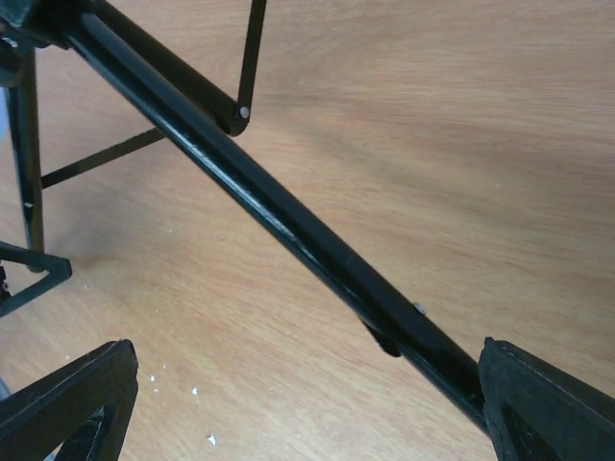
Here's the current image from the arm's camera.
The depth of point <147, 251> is 30.1 cm.
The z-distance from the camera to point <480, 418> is 9.7 cm.
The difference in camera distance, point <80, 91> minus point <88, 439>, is 36.5 cm.
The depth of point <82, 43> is 11.3 cm.
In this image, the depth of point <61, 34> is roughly 11.6 cm.
